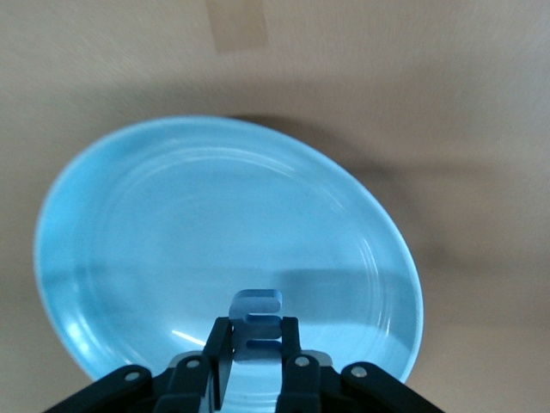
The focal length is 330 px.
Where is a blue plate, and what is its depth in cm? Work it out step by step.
Pixel: (180, 212)
Opposite edges: (35, 246), (407, 249)
Size in pixels = √((407 − 35)² + (249 − 246)²) = 372 px
Actual size ≈ 17.7 cm
Depth = focal length × actual size / size in pixels = 330 × 17.7 / 372 = 15.7 cm
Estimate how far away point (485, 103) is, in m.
0.134
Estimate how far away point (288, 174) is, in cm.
14.8
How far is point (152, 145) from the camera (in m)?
0.145
